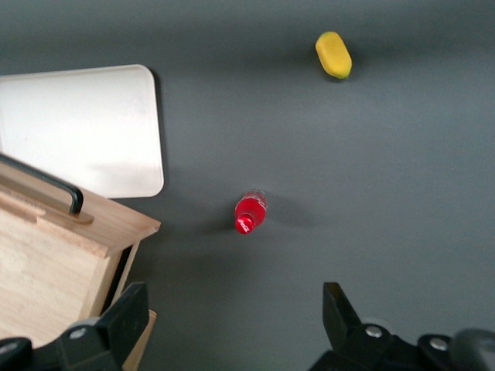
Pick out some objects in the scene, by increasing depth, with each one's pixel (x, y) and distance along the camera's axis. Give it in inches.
wooden box: [59, 268]; 15.1 in
red bottle: [250, 212]; 18.2 in
yellow mango: [333, 56]; 20.8 in
white tray: [96, 131]; 24.9 in

